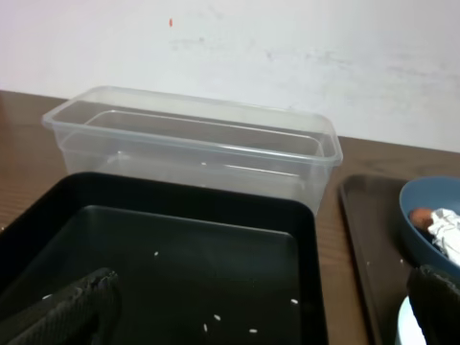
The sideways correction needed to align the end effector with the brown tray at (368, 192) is 15cm right.
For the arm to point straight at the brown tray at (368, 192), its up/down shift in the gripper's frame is 15cm down.
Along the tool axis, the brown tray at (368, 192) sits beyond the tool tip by 33cm.
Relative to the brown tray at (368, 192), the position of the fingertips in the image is lower.
